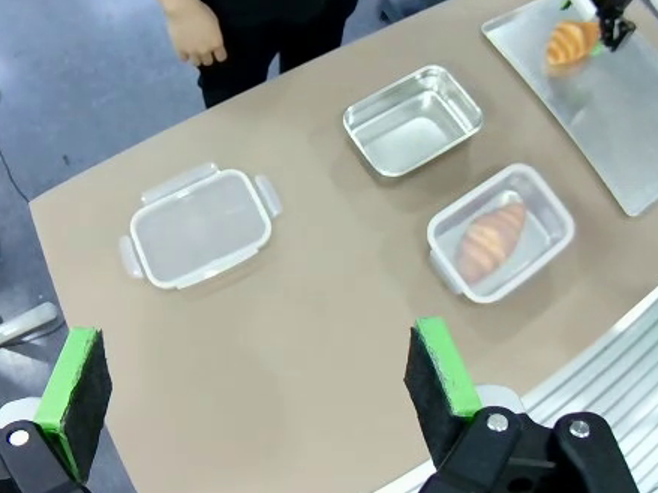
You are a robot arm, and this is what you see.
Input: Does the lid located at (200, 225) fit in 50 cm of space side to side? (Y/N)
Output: Y
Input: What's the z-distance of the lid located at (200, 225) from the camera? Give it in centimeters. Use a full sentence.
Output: From where the picture was taken, the lid located at (200, 225) is about 76.0 cm away.
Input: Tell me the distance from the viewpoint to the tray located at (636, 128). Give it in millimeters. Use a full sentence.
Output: The camera is separated from the tray located at (636, 128) by 752 mm.
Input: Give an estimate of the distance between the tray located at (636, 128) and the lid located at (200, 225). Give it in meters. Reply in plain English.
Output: Straight-line distance, the tray located at (636, 128) to the lid located at (200, 225): 0.729 m.
